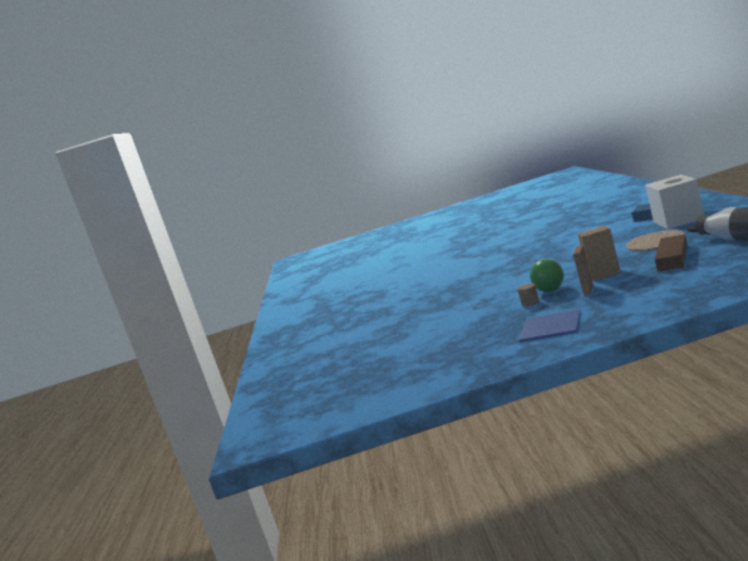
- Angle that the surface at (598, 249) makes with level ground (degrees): 90°
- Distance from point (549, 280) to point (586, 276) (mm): 62 millimetres
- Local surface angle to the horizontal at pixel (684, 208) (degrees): 90°
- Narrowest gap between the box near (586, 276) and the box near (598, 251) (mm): 19 millimetres
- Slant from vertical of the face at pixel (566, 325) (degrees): 89°
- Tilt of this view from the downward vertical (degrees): 77°
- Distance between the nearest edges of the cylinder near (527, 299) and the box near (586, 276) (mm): 66 millimetres
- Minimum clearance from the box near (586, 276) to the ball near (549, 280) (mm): 31 millimetres
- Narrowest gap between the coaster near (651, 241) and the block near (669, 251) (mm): 12 millimetres
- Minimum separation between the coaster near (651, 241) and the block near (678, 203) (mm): 22 millimetres
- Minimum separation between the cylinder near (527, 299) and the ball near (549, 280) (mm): 10 millimetres
